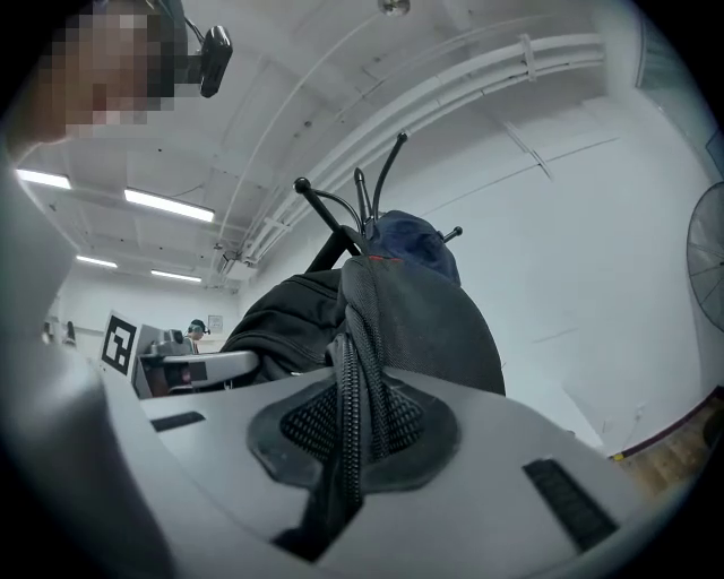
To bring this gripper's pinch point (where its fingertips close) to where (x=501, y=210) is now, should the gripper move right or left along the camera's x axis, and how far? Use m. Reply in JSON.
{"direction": "right", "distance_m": 0.973}

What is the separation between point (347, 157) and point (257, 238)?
172.3 cm

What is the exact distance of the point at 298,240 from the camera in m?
2.623

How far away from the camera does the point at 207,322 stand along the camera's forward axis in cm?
394.9

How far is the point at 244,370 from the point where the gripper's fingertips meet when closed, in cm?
10.7

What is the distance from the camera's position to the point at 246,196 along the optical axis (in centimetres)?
233.7

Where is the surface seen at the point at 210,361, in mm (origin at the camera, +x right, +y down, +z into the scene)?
(-129, 66, 111)

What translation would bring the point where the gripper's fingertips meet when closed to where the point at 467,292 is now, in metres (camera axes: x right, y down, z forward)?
(0.722, 0.002, 0.933)

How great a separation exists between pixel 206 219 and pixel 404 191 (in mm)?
2381

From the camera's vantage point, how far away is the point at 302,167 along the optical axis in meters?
2.192

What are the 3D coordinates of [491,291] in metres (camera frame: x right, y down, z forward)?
(0.830, 0.045, 0.935)

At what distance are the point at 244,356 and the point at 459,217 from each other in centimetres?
142.4

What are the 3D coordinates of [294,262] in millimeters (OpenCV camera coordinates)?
(-1045, -334, 2574)

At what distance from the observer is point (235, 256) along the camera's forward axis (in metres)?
2.971

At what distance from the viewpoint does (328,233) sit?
2112 millimetres

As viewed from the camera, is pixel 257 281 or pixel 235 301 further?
pixel 235 301

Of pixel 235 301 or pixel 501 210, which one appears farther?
pixel 235 301

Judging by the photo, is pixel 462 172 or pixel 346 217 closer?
pixel 462 172

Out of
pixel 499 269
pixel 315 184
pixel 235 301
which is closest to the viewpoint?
pixel 499 269

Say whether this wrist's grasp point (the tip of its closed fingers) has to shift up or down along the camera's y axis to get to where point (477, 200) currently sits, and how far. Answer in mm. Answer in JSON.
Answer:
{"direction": "up", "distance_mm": 669}

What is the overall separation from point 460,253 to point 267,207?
2.509 metres

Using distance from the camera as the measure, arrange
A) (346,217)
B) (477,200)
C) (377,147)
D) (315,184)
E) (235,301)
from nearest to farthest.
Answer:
1. (477,200)
2. (377,147)
3. (315,184)
4. (346,217)
5. (235,301)

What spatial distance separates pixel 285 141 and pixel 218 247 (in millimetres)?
1902

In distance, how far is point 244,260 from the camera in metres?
2.897

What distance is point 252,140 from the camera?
5.260ft

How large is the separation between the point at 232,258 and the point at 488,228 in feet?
12.889

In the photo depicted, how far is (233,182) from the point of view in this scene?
2.037 meters
